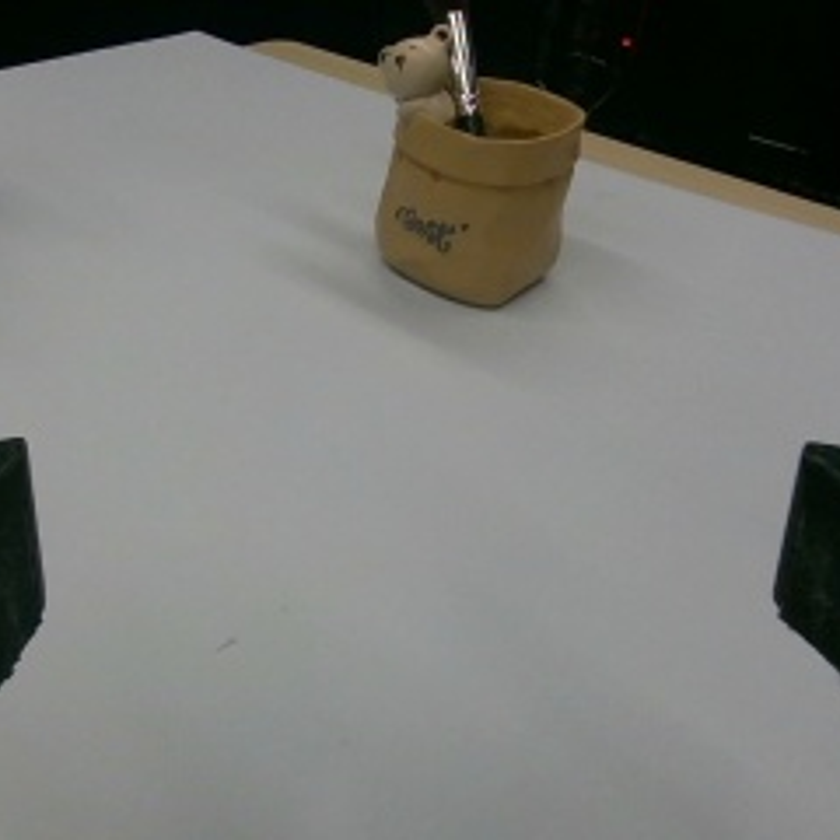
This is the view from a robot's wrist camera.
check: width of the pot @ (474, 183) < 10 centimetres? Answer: yep
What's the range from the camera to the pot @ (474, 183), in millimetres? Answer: About 301 millimetres from the camera.
